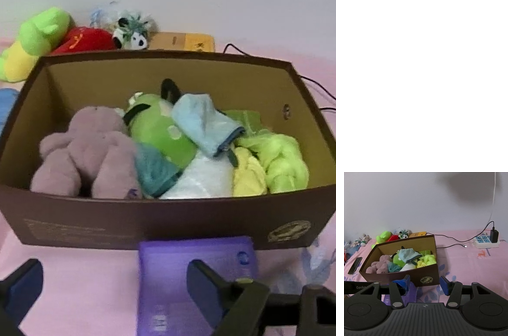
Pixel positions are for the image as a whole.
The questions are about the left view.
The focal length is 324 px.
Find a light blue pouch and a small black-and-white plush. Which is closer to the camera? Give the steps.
Light blue pouch: pixel (207, 123), depth ≈ 33.2 cm
Small black-and-white plush: pixel (133, 35), depth ≈ 52.6 cm
Comparison: 33.2 < 52.6
Answer: light blue pouch
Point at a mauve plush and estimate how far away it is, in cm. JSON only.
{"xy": [87, 154], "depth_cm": 28.3}
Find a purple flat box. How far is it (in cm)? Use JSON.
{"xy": [166, 288], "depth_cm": 23.9}
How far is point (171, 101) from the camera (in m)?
0.368
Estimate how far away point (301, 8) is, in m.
0.477
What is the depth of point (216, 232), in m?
0.265
